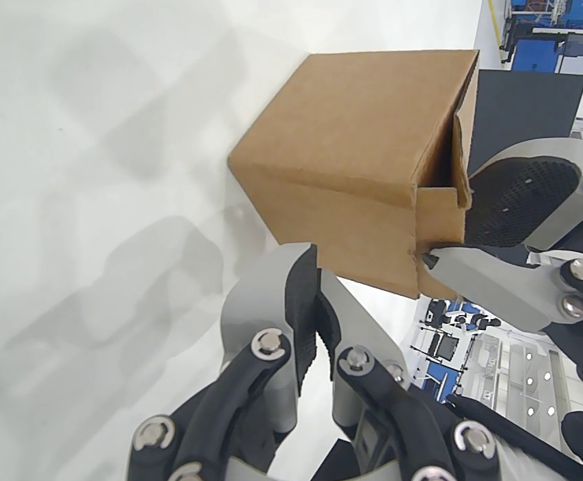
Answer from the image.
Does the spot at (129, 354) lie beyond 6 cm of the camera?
yes
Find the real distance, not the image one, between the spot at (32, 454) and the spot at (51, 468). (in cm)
1.0 cm
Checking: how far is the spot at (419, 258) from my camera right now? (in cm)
13.3 cm
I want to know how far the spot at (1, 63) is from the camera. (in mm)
75 mm
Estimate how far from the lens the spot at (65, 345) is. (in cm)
9.8 cm
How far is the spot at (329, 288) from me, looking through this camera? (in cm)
11.2 cm
